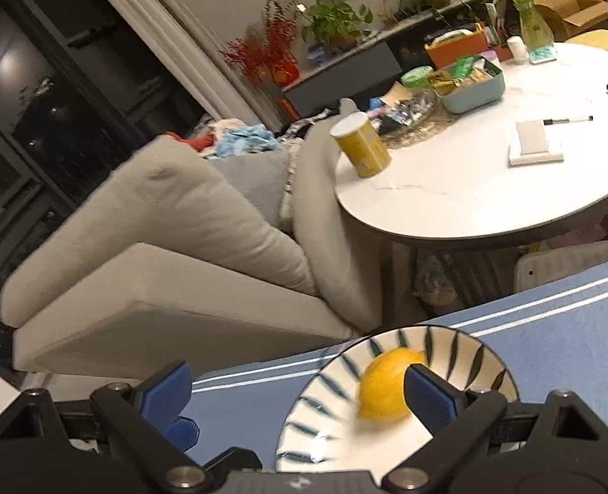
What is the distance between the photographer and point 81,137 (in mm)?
1504

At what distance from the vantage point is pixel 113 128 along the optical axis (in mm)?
1655

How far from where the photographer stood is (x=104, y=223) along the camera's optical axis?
0.464 m

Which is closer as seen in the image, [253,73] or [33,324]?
[33,324]

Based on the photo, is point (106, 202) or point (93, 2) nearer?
point (106, 202)

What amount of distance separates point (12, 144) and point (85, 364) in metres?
1.033

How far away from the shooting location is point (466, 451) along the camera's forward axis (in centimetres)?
6.0

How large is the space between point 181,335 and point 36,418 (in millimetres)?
449

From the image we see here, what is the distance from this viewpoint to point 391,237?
638 millimetres

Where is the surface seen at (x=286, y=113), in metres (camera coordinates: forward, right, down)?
(2.350, -0.112, -0.865)

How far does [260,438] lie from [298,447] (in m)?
0.070

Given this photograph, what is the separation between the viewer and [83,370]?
0.673 meters

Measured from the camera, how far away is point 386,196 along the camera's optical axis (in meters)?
0.711

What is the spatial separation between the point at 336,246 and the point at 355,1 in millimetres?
1898

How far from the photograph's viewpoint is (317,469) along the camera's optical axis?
25.6cm

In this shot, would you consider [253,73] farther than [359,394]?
Yes

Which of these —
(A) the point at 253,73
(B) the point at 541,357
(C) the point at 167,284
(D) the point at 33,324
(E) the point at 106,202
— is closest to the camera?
(B) the point at 541,357

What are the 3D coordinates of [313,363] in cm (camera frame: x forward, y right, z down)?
(35.2, 0.9, 11.2)

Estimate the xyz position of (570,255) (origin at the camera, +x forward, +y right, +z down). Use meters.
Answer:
(0.681, 0.583, 0.008)

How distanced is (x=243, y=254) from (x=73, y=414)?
48.6 cm

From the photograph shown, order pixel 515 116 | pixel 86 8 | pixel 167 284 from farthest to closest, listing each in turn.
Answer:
pixel 86 8, pixel 515 116, pixel 167 284

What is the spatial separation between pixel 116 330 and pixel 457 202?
1.765 feet

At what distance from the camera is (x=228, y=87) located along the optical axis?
214.0 centimetres
